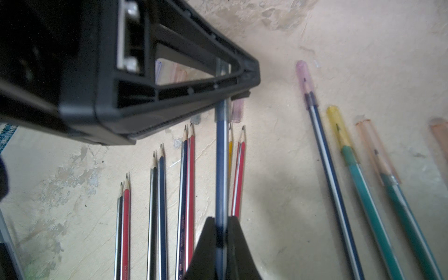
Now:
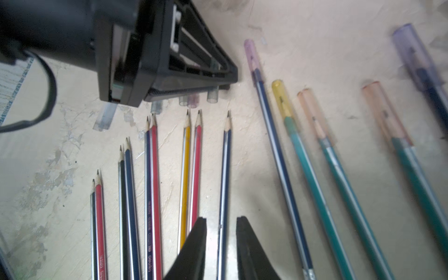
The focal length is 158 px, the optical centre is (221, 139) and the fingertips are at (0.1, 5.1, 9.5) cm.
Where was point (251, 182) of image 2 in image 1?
[299, 210]
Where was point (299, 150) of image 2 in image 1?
[358, 183]
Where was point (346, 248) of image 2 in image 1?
out of view
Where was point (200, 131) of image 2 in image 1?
[243, 148]
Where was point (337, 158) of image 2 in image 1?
[404, 198]
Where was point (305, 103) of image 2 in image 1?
[366, 134]
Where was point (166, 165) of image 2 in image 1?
[203, 178]
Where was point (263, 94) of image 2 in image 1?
[318, 119]
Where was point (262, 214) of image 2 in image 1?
[312, 246]
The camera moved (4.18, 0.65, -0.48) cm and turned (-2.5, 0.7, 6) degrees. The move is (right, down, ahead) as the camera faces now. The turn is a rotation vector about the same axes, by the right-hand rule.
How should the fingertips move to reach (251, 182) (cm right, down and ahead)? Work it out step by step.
Match in image 1: (299, 210)
Lens distortion: small
With the camera's turn undone = (299, 210) rotated by (2.5, -0.7, -6) degrees = (302, 193)
Parallax in x = 302 - 251 = 51 px
Pixels from centre = 302 - 221 = 81 px
Depth = (focal length * move right - pixels from centre * move ahead) / parallax = (158 * 4.18 - 81 * (-0.48)) / 51 = (660.44 - (-38.88)) / 51 = 699.32 / 51 = 13.7 cm
Right of the camera: about 2.6 cm
Down from the camera: about 3.5 cm
Offset = (right, down, depth) - fingertips = (2.6, 3.5, 13.7) - (0.1, 5.1, 9.5) = (2.5, -1.6, 4.2) cm
Between the fingers? no
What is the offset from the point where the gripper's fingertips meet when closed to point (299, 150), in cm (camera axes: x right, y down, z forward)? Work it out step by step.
Match in image 1: (358, 183)
Lens distortion: small
With the camera's turn undone = (358, 183) rotated by (2.5, -0.7, -6) degrees = (357, 161)
Parallax in x = 357 - 299 = 58 px
Pixels from centre = 357 - 221 = 136 px
Depth = (focal length * move right - pixels from centre * move ahead) / parallax = (158 * 4.18 - 136 * (-0.48)) / 58 = (660.44 - (-65.28)) / 58 = 725.72 / 58 = 12.5 cm
Right of the camera = (x - centre x) * depth / focal length = (299 - 221) * 12.5 / 158 = 6.2 cm
Down from the camera = (y - centre y) * depth / focal length = (150 - 139) * 12.5 / 158 = 0.9 cm
Offset = (right, down, depth) - fingertips = (6.2, 0.9, 12.5) - (0.1, 5.1, 9.5) = (6.1, -4.2, 3.0) cm
Between the fingers? no
